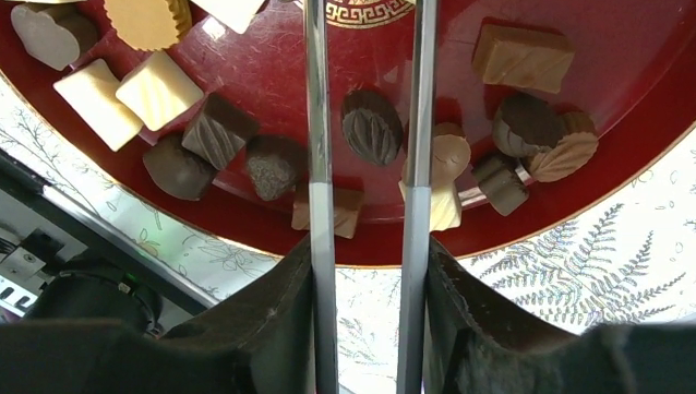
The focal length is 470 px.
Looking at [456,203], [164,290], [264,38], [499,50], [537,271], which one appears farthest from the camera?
[164,290]

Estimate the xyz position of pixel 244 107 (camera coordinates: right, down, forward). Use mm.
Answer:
(-47, -41, 220)

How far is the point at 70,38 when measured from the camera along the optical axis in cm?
18.9

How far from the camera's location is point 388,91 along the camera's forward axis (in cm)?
20.9

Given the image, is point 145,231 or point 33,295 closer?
point 145,231

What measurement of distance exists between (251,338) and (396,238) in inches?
7.23

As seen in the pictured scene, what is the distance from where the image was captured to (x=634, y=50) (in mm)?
186

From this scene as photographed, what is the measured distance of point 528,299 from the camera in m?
0.288

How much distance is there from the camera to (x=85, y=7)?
196 mm

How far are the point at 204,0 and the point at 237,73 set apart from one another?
0.040 meters

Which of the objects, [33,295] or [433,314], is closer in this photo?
[433,314]

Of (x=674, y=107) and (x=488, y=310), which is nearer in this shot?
(x=488, y=310)

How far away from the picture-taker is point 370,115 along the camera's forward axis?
201 mm

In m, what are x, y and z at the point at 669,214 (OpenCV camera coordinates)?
(0.170, 0.009, 0.239)

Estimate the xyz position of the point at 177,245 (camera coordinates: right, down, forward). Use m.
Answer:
(-0.100, 0.028, 0.285)

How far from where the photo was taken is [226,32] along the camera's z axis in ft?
0.651

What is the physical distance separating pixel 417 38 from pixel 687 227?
0.220m

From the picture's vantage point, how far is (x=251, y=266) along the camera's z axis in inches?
11.44

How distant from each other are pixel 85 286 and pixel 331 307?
0.215 metres

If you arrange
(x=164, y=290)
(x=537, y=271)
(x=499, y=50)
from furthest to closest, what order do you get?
(x=164, y=290) → (x=537, y=271) → (x=499, y=50)

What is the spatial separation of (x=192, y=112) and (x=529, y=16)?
0.505 ft

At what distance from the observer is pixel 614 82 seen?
7.70 inches

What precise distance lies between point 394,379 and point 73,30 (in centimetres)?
29.7
